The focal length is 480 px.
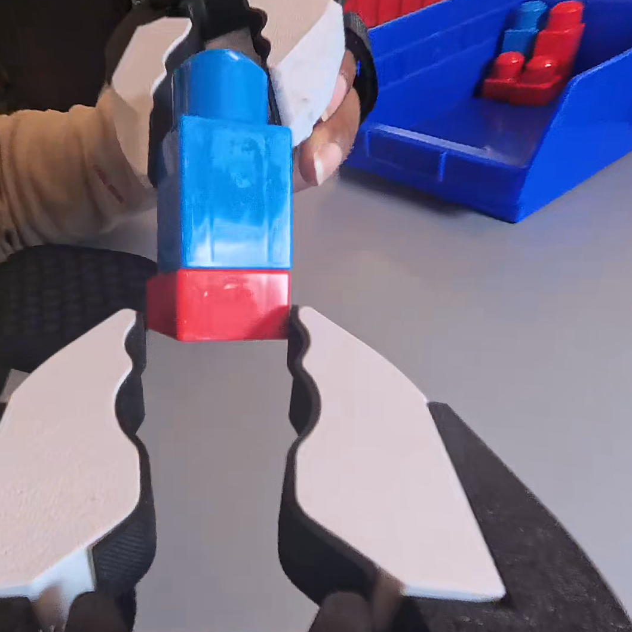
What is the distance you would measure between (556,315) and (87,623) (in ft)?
1.046

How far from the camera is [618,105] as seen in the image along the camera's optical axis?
38.5 centimetres

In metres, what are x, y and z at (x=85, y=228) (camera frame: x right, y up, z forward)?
(-0.198, 0.074, 0.380)

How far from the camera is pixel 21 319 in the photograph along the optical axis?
12.32 inches

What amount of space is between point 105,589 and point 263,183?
3.97 inches

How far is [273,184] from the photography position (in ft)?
0.428

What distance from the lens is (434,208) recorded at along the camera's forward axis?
42.6 cm

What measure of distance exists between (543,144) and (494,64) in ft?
0.954

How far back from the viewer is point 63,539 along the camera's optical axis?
2.36 inches

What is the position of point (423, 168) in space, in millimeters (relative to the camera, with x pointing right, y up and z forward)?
(77, 114, 414)

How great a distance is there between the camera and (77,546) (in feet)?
0.194

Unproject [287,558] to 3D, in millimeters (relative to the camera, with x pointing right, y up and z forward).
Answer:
(-5, -39, 75)

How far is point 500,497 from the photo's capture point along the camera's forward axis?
0.262 feet

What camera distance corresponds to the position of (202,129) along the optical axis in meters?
0.119

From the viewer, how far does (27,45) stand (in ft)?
3.251
